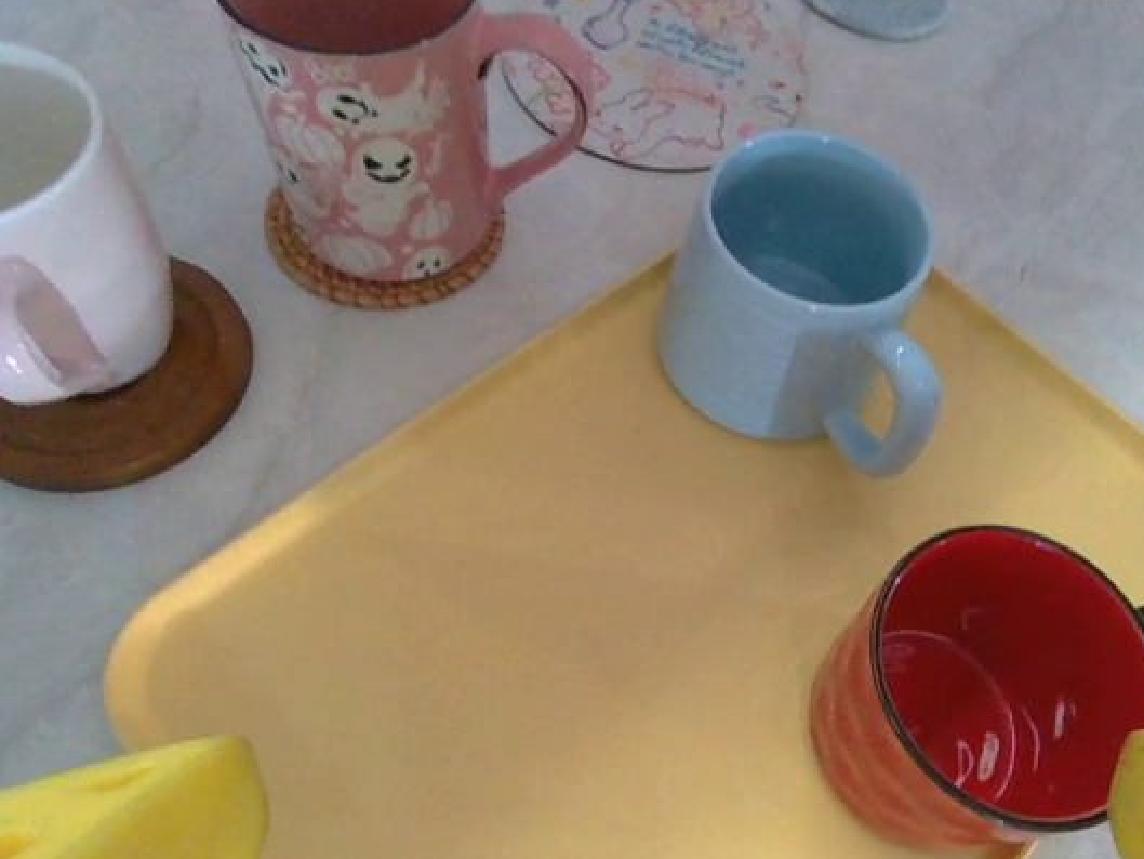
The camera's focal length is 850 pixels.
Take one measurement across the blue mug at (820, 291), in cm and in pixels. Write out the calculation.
Real size ~ 12.1 cm
Opposite edges: (775, 437), (865, 150)
Size in pixels = sqrt((865 - 775)**2 + (437 - 150)**2) = 301 px
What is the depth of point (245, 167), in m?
0.400
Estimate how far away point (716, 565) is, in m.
0.336
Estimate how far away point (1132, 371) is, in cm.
41.9
